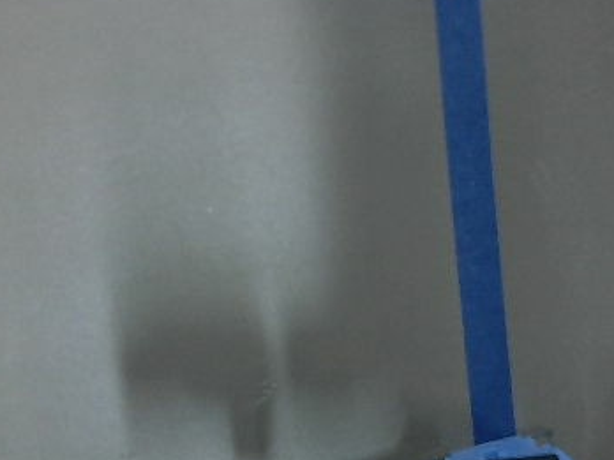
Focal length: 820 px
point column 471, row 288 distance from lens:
18.5 cm
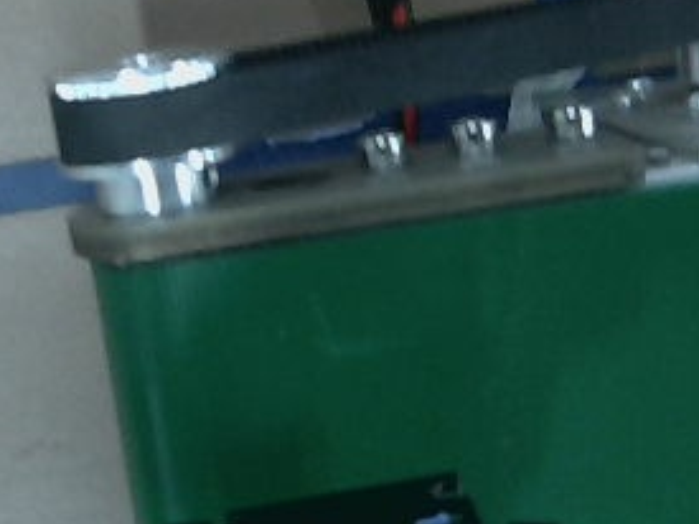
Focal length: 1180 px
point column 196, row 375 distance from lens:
16.8 cm
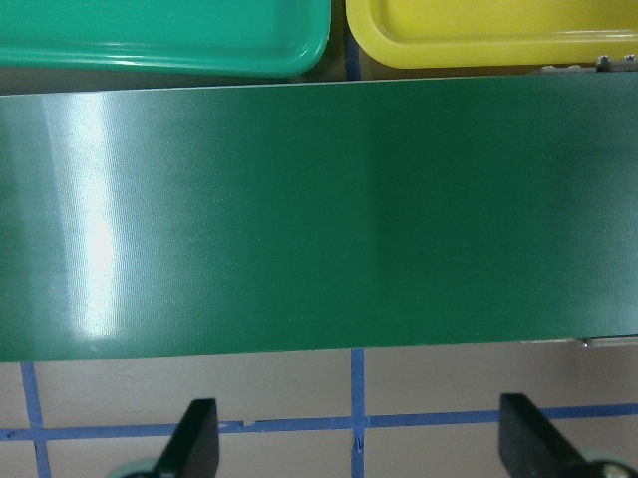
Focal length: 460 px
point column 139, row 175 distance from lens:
25.3 cm
